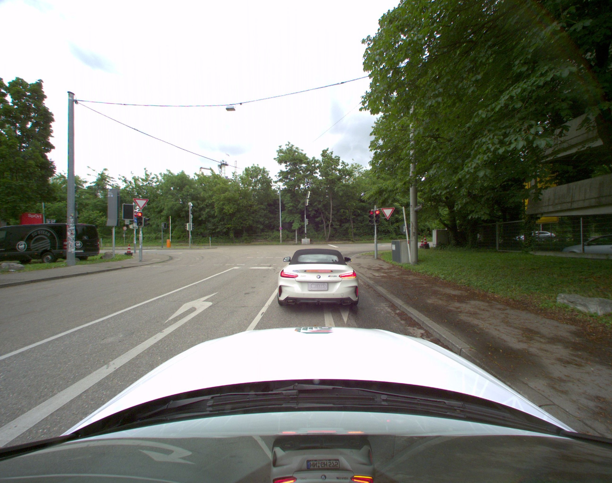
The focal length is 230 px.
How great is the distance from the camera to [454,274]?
801 cm

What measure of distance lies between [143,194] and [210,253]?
116 feet

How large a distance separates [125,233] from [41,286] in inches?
1666

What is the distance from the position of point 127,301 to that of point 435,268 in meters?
10.4

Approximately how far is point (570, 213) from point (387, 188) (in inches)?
352

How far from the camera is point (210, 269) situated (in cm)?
1147

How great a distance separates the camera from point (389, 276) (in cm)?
864

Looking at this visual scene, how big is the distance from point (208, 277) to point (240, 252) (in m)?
14.0

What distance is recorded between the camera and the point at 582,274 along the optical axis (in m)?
6.21

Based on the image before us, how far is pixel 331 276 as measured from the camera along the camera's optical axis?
4.71 meters

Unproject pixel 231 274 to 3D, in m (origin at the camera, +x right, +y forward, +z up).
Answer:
(-3.39, 9.87, -1.48)

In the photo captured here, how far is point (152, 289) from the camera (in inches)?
278

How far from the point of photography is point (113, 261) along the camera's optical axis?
14739mm

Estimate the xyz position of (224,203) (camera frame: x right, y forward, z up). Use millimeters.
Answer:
(-14028, 37399, 5899)

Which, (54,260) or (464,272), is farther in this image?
(54,260)

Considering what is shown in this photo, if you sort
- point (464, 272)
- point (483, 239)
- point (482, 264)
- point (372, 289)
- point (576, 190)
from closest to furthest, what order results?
point (372, 289)
point (464, 272)
point (482, 264)
point (576, 190)
point (483, 239)

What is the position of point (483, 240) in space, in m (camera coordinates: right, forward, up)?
(15.00, 19.84, 0.00)

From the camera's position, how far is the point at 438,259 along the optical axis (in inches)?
462

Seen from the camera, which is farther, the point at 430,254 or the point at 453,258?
the point at 430,254

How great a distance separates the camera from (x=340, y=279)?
470 cm

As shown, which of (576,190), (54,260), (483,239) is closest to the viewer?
(576,190)

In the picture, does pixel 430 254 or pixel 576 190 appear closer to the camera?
pixel 576 190

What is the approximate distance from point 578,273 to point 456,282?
10.2 feet
